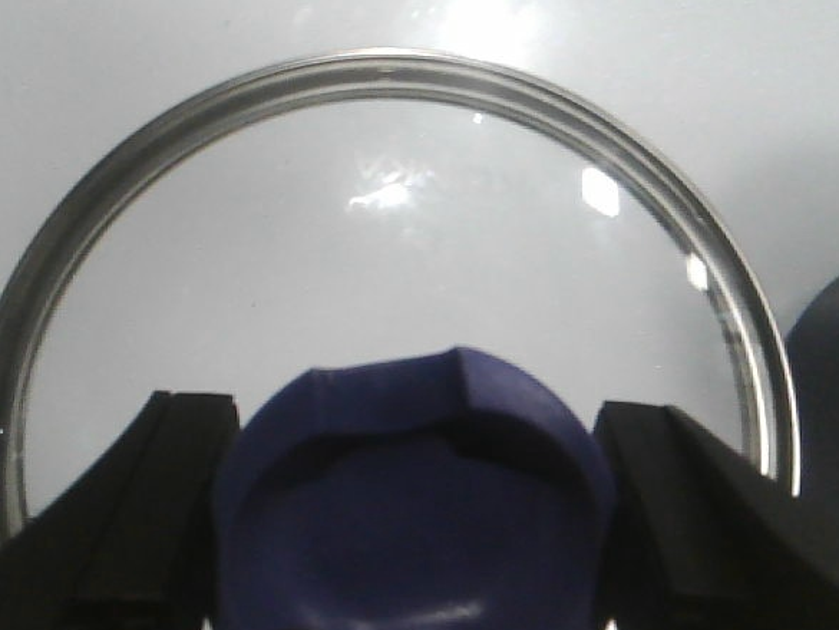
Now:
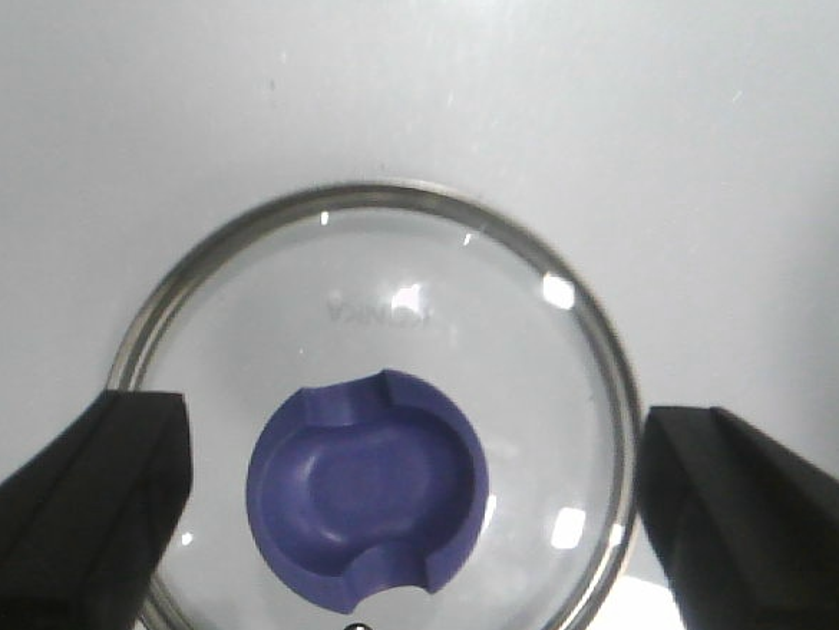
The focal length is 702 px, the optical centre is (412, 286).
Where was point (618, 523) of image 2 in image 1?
hidden
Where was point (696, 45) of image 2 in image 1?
hidden
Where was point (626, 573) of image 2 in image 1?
hidden
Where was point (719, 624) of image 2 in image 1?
on the gripper
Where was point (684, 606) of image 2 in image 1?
on the gripper
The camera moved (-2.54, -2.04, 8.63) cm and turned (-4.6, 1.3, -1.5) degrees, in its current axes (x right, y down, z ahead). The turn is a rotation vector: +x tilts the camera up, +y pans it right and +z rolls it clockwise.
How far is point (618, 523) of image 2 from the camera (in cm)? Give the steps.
Match in image 1: hidden, so can't triangulate
Depth ≈ 22.6 cm
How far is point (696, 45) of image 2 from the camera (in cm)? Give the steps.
Match in image 1: hidden, so can't triangulate
Depth ≈ 23.3 cm
